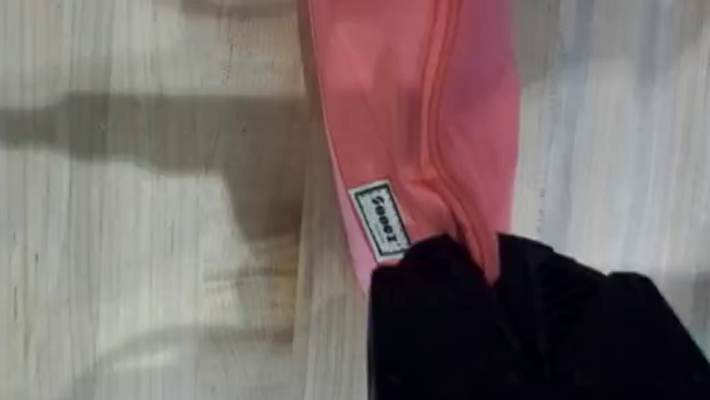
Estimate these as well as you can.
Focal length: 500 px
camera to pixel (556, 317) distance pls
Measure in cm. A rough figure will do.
15

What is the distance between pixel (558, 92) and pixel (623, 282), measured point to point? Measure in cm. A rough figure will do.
16

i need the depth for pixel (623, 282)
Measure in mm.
158

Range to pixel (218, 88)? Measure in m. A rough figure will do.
0.24

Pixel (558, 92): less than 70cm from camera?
yes

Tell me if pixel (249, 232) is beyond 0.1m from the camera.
yes

